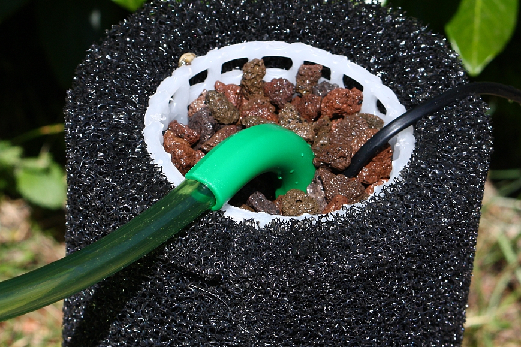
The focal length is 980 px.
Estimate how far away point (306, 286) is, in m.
0.328
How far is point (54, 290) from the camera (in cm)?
31.4
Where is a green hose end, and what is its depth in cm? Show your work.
Position in the image: (255, 161)
Endpoints: (186, 174), (312, 151)
Size in the image = sqrt((312 - 186)^2 + (174 - 151)^2) = 128 px
Actual size ≈ 4.5 cm
Distance = focal length * actual size / size in the image = 980 * 4.5 / 128 = 34.5 cm
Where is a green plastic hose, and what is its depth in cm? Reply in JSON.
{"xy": [143, 226], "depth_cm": 31.7}
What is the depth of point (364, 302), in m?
0.341
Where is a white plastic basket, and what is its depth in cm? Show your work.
Position in the image: (298, 53)
Endpoints: (150, 103), (404, 108)
Size in the image = sqrt((404 - 150)^2 + (108 - 103)^2) = 254 px
Actual size ≈ 9.8 cm
Distance = focal length * actual size / size in the image = 980 * 9.8 / 254 = 37.8 cm
